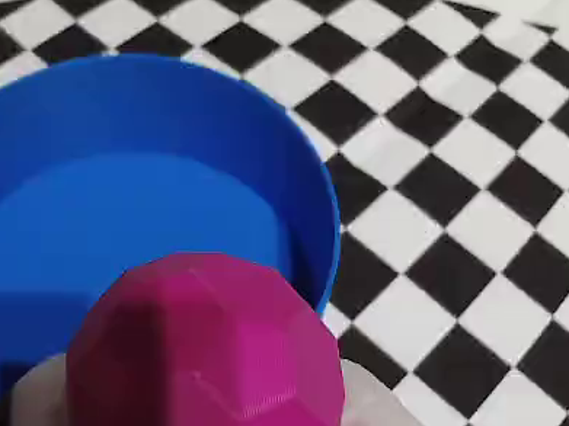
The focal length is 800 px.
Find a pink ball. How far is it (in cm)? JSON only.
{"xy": [207, 393], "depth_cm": 9.1}
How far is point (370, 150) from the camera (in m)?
0.231
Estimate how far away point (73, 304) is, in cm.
20.2
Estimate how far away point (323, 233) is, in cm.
18.0
